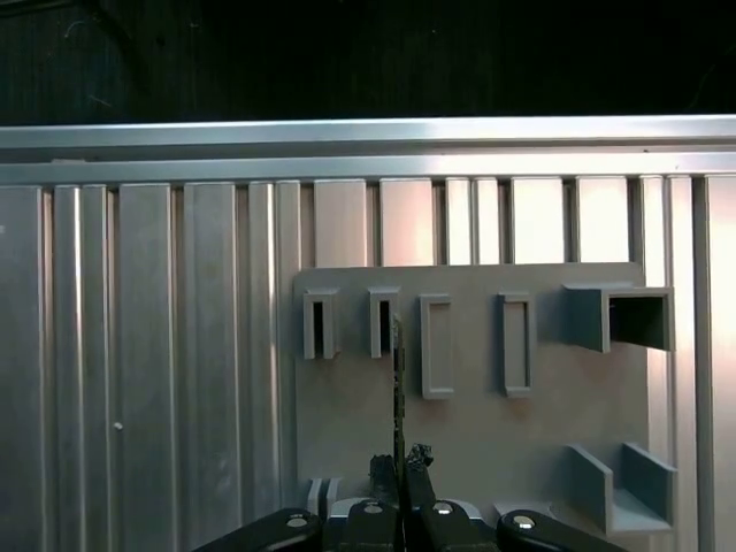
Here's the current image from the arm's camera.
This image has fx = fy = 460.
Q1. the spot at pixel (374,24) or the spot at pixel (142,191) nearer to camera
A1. The spot at pixel (142,191).

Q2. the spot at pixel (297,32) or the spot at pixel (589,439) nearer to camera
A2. The spot at pixel (589,439).

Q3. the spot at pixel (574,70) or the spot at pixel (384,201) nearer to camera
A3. The spot at pixel (384,201).

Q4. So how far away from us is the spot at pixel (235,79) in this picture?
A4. 106.6 cm.

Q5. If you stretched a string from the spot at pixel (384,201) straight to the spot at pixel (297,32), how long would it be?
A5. 97.4 cm.

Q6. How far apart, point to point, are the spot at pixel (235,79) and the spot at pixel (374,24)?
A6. 35.3 cm.

